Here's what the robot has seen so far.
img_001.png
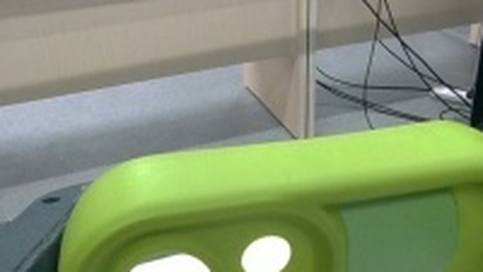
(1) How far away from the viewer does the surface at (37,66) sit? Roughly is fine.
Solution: around 5 ft
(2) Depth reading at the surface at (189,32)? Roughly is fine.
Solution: around 5 ft
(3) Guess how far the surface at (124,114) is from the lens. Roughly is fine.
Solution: around 7 ft
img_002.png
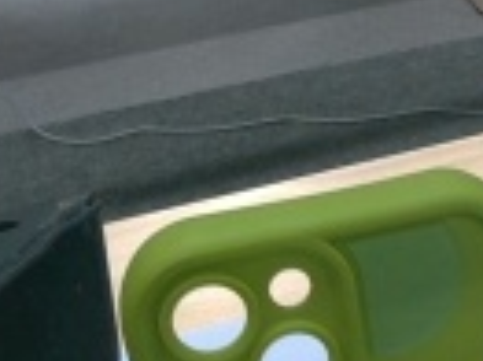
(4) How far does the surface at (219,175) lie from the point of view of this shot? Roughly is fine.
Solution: around 5 ft
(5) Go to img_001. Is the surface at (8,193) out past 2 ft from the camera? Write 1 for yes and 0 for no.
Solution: 1
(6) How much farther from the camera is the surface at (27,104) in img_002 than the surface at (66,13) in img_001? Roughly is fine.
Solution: 1 ft
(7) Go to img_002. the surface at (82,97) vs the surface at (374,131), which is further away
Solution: the surface at (82,97)
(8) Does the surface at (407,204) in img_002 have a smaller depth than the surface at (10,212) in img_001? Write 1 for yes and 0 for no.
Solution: 1
